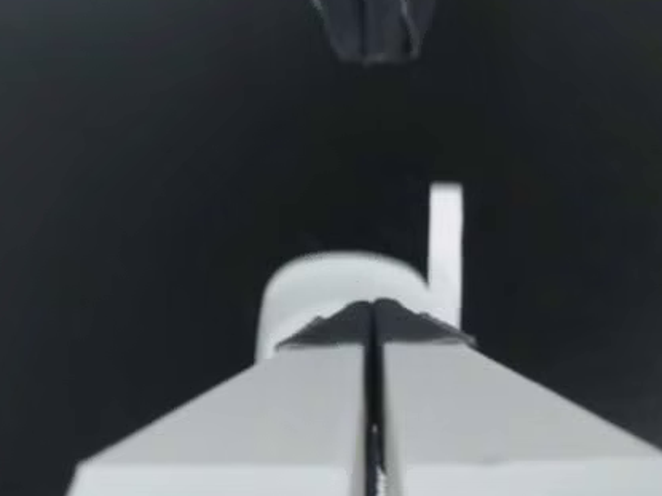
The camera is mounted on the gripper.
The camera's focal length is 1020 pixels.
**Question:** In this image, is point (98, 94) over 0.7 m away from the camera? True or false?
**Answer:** false

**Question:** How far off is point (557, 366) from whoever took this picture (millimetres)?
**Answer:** 271 mm

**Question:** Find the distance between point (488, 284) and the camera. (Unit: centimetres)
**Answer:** 28.1 cm

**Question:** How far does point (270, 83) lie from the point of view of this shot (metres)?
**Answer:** 0.310 m

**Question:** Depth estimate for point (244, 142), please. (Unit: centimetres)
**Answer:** 30.3 cm

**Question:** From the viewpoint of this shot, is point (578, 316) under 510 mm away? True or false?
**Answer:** true

